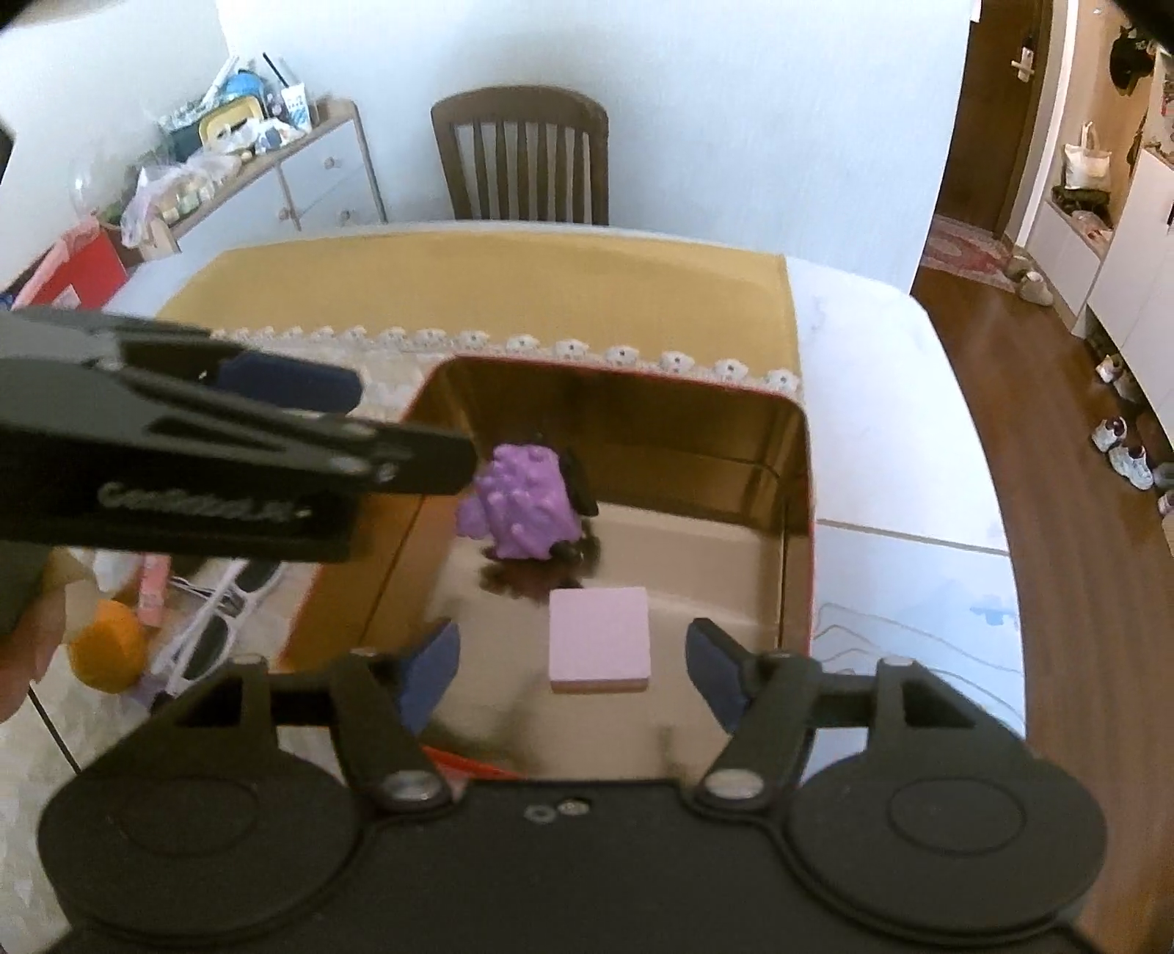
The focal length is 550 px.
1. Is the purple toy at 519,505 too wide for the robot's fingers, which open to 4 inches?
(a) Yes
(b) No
b
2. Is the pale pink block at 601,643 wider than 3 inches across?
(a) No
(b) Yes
a
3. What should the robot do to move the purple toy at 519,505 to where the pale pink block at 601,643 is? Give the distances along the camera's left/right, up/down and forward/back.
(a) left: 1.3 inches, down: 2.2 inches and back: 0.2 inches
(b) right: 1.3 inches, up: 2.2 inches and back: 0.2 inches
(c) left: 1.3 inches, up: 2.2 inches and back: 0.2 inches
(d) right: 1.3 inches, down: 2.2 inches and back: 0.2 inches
d
